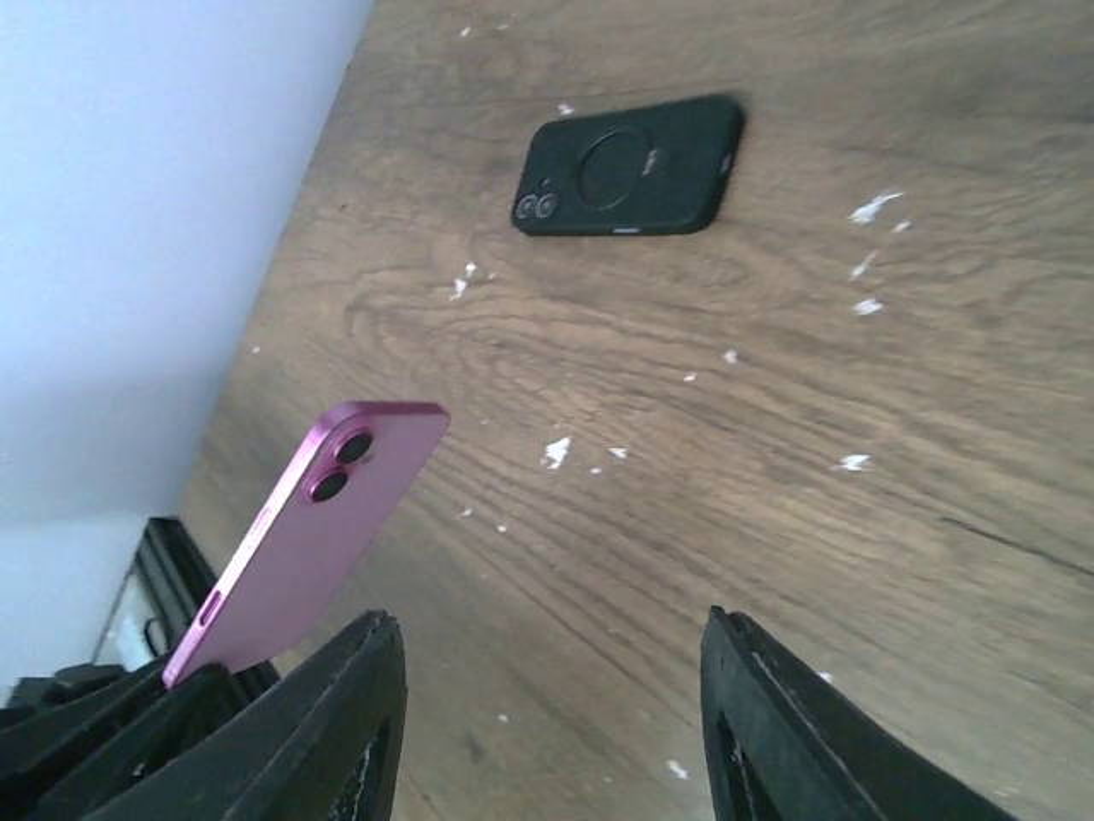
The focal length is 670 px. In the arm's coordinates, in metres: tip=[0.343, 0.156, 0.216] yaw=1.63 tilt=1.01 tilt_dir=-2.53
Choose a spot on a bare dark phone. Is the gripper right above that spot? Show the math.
Bare dark phone: at (640, 170)
Going straight down, the gripper lands at: (914, 659)
Error right in the picture ~ -0.091 m
Error up in the picture ~ 0.256 m
Picture right, in the arm's axes = (cos(yaw), sin(yaw)) = (cos(1.63), sin(1.63)) = (-0.059, 0.998)
Picture up, in the arm's axes = (-sin(yaw), cos(yaw)) = (-0.998, -0.059)
Move = error right * picture right + error up * picture up = -0.091 * (-0.059, 0.998) + 0.256 * (-0.998, -0.059) = (-0.250, -0.106) m
New position = tip + move = (0.343, 0.156) + (-0.250, -0.106) = (0.093, 0.050) m
Length of the move = sqrt((-0.250)**2 + (-0.106)**2) = 0.272 m
Lined up (within 0.02 m)? 0.272 >= 0.02, so no
